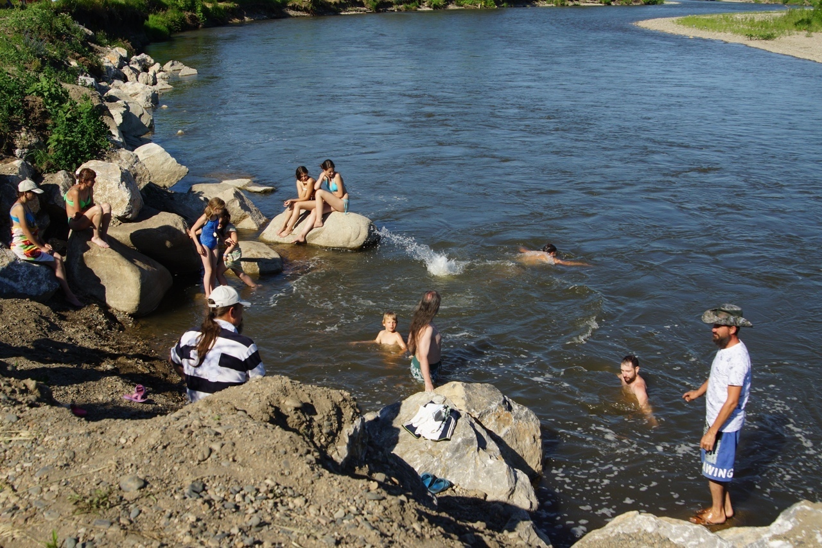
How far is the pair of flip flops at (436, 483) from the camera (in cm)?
623.8
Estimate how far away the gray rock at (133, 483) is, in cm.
450.4
